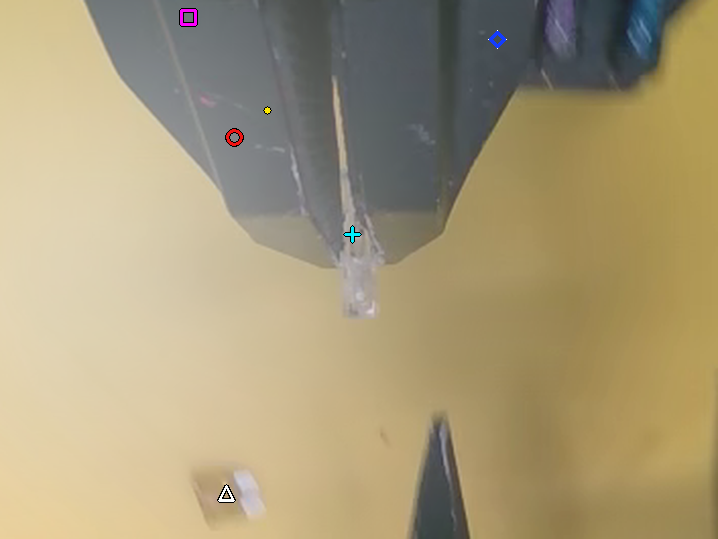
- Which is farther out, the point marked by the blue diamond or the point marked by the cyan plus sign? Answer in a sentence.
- In terms of distance to the camera, between the point marked by the blue diamond and the point marked by the cyan plus sign the larger belongs to the point marked by the cyan plus sign.
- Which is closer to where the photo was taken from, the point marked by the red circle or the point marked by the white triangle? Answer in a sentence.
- Of the point marked by the red circle and the point marked by the white triangle, nearest the camera position is the point marked by the red circle.
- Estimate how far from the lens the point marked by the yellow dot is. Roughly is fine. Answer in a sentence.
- From where the picture was taken, the point marked by the yellow dot is about 3 inches away.
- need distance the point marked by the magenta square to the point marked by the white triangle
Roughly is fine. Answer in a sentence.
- The Euclidean distance from the point marked by the magenta square to the point marked by the white triangle measures 8 inches.
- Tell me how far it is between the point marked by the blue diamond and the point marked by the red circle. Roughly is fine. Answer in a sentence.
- The vector from the point marked by the blue diamond to the point marked by the red circle has a length of 1 inch.
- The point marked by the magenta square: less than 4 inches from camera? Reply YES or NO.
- YES
